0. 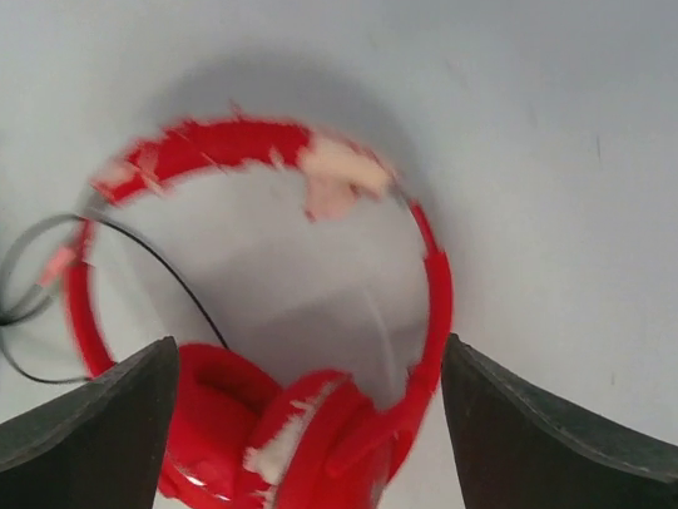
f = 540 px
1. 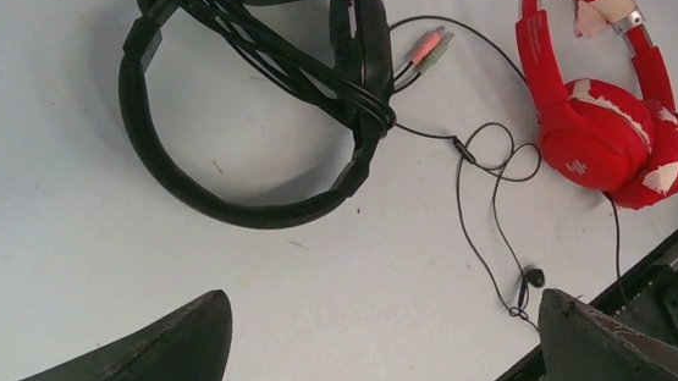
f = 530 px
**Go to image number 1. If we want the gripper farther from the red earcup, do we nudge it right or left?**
left

